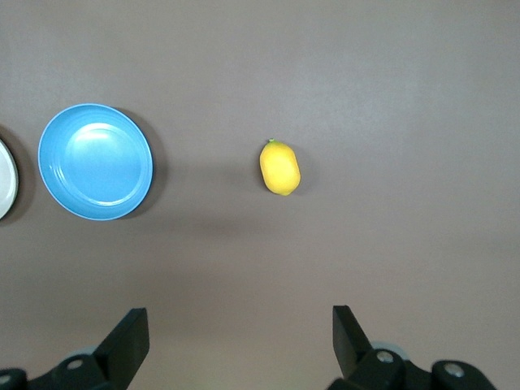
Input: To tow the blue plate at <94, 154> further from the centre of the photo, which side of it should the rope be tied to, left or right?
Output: Left
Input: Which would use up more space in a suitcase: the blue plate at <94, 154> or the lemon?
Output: The blue plate
